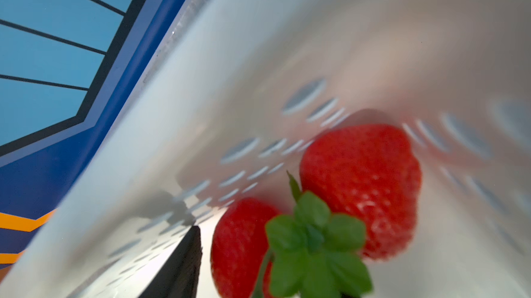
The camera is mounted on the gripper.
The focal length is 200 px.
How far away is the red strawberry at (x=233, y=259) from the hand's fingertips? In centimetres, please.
1.2 cm.

